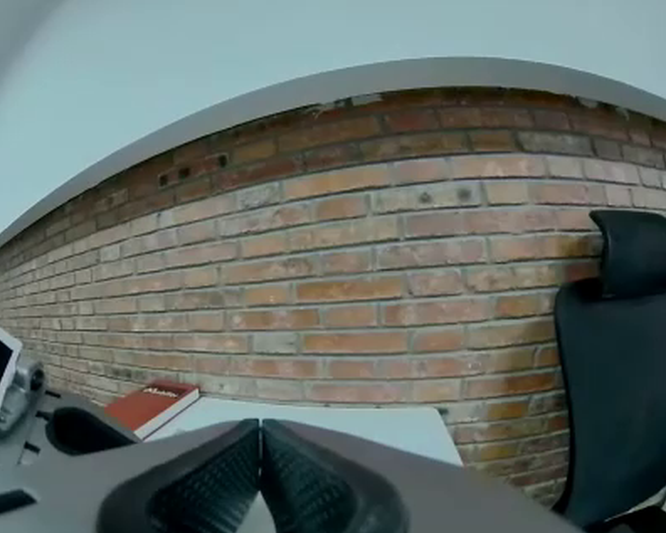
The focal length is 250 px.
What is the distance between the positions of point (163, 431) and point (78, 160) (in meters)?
0.75

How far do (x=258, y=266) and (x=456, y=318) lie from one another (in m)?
0.43

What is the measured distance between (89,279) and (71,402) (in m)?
0.76

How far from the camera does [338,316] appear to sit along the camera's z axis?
0.54 m

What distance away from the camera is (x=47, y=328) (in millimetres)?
636

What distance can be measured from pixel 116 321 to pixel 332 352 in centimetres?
66.4

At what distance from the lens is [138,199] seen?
579 millimetres

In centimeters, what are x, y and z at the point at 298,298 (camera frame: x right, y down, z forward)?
(-7.3, 6.9, 54.2)

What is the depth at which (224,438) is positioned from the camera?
3.02 inches

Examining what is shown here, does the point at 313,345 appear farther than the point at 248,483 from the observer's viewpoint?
Yes

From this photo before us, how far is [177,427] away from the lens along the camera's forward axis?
412 millimetres

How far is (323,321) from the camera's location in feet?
1.76

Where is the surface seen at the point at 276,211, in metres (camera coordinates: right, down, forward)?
(-0.120, -0.124, 0.545)

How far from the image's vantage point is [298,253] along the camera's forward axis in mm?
543

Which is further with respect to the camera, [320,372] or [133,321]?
[133,321]

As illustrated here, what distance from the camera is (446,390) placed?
51.2cm

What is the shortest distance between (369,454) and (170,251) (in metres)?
0.67

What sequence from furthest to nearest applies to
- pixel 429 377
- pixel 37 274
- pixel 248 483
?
pixel 37 274, pixel 429 377, pixel 248 483

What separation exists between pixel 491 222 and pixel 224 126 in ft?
1.96

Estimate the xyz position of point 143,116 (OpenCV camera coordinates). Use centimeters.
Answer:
(-40.5, -35.6, 43.0)

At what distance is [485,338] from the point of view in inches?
19.92

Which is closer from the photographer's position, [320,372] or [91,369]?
[320,372]

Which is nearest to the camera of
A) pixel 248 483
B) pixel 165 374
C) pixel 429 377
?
pixel 248 483
